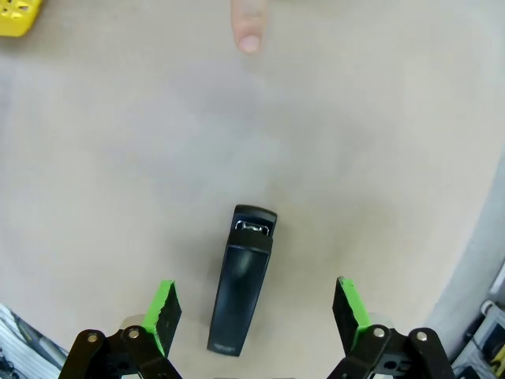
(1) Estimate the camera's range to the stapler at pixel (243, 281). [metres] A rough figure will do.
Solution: 0.17 metres
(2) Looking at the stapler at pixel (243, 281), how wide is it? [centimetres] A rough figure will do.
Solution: 3 centimetres
